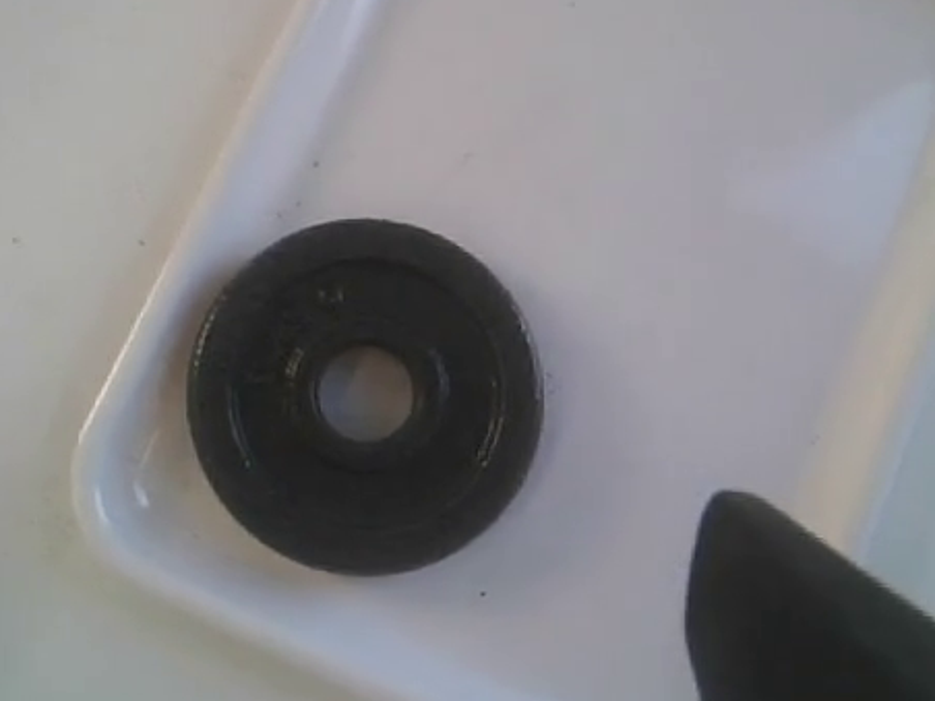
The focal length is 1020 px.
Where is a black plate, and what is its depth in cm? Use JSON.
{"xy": [365, 398], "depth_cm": 27.0}
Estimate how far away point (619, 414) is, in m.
0.274
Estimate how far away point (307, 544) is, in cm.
25.3
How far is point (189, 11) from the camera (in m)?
0.291
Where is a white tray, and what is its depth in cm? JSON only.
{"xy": [691, 234], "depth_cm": 28.5}
